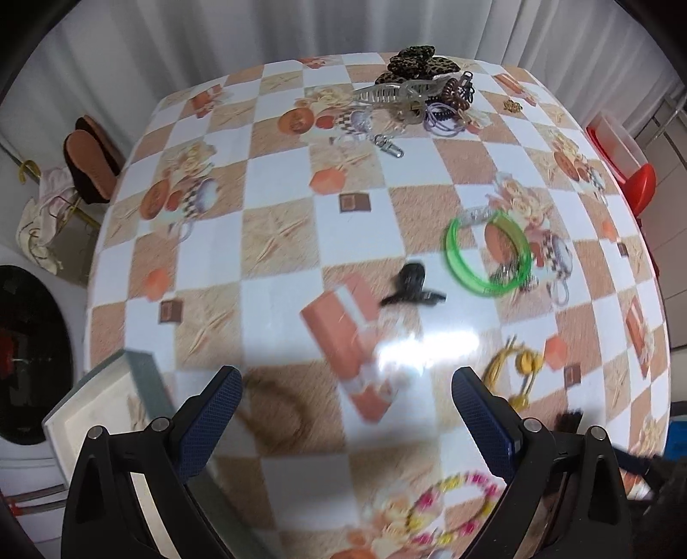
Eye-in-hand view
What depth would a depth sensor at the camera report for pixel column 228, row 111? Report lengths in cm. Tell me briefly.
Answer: Roughly 26.1 cm from the viewpoint.
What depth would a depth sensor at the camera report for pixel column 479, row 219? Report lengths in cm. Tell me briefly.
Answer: Roughly 20.6 cm from the viewpoint.
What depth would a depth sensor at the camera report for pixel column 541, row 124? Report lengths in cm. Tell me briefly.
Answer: Roughly 25.7 cm from the viewpoint.
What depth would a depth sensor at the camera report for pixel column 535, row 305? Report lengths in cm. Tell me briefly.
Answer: Roughly 18.3 cm from the viewpoint.
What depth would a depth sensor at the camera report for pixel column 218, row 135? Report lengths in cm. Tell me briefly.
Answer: Roughly 24.5 cm from the viewpoint.
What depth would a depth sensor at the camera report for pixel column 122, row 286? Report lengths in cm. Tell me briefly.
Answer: Roughly 19.1 cm from the viewpoint.
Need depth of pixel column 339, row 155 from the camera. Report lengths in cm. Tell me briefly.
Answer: Depth: 22.8 cm.
